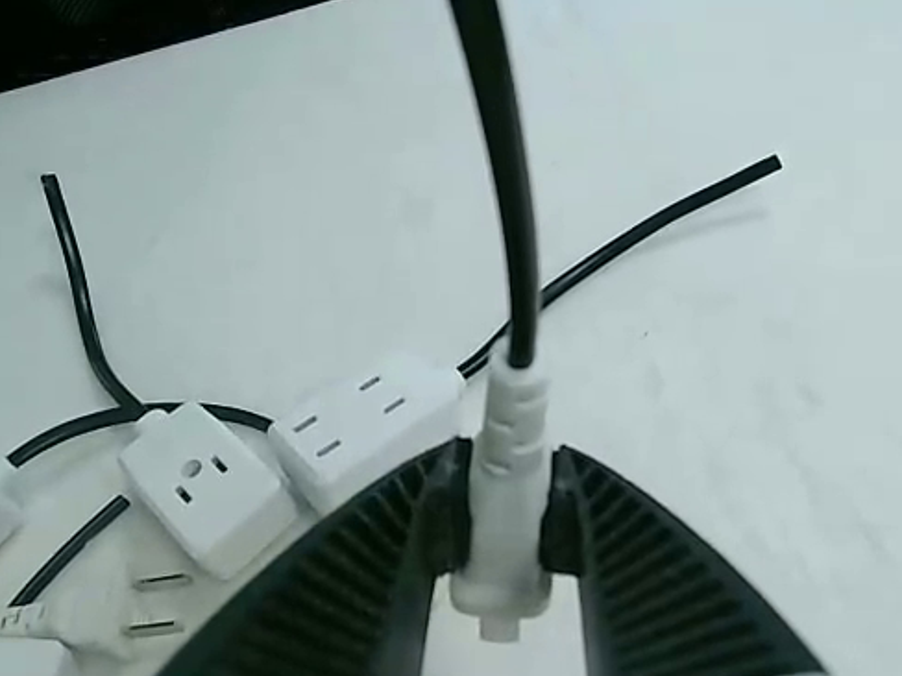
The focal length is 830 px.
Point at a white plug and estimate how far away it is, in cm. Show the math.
Location: (498, 551)
Opposite edges: (471, 492), (548, 494)
Size in pixels = √((548 − 471)² + (494 − 492)²) = 77 px
Physical size ≈ 1.2 cm
Distance from the camera = focal length × physical size ÷ size in pixels = 830 × 1.2 ÷ 77 = 12.9 cm
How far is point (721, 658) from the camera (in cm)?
8.7
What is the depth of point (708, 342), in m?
0.27
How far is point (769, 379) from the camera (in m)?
0.26
